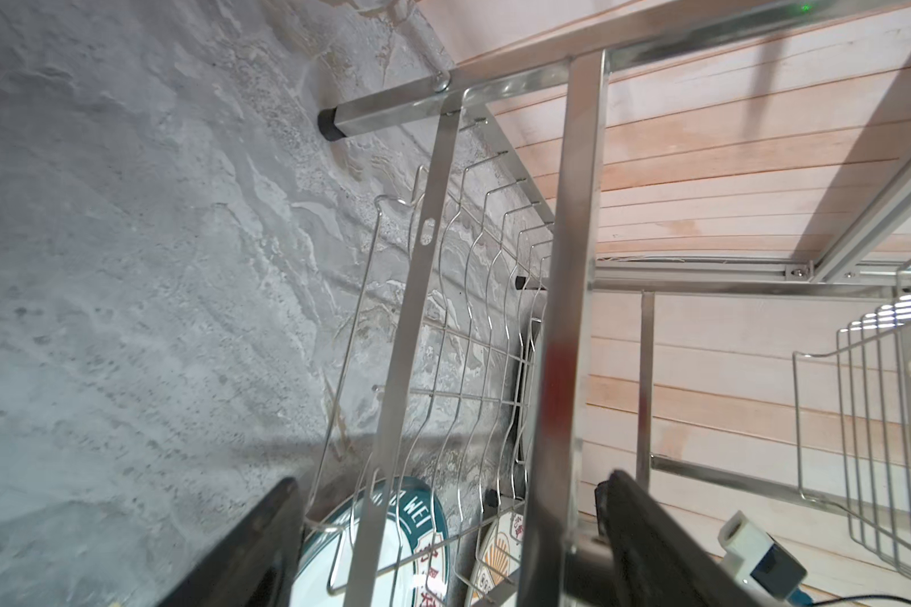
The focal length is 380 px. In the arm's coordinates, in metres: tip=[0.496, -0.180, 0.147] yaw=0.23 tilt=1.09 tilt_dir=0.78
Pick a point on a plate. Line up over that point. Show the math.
Plate: pixel (416, 586)
Where the gripper would land: (183, 409)
Error right in the image: about 0.168 m
Error up in the image: about -0.175 m
Image right, in the arm's axes = (cos(yaw), sin(yaw)) = (cos(0.23), sin(0.23)) = (0.974, 0.228)
Image up, in the arm's axes = (-sin(yaw), cos(yaw)) = (-0.228, 0.974)
Move = error right * image right + error up * image up = 0.168 * (0.974, 0.228) + (-0.175) * (-0.228, 0.974) = (0.204, -0.132) m
New position = tip + move = (0.496, -0.180) + (0.204, -0.132) = (0.700, -0.312) m
Length of the move = sqrt(0.204^2 + (-0.132)^2) = 0.243 m
Lined up before the move (within 0.02 m)? 0.243 >= 0.02, so no
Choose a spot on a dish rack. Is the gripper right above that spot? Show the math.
Dish rack: pixel (485, 321)
Where the gripper would land: (183, 409)
Error right in the image: about 0.282 m
Error up in the image: about 0.012 m
Image right, in the arm's axes = (cos(yaw), sin(yaw)) = (cos(0.23), sin(0.23)) = (0.974, 0.228)
Image up, in the arm's axes = (-sin(yaw), cos(yaw)) = (-0.228, 0.974)
Move = error right * image right + error up * image up = 0.282 * (0.974, 0.228) + 0.012 * (-0.228, 0.974) = (0.272, 0.076) m
New position = tip + move = (0.496, -0.180) + (0.272, 0.076) = (0.768, -0.104) m
Length of the move = sqrt(0.272^2 + 0.076^2) = 0.282 m
Lined up (within 0.02 m)? 0.282 >= 0.02, so no
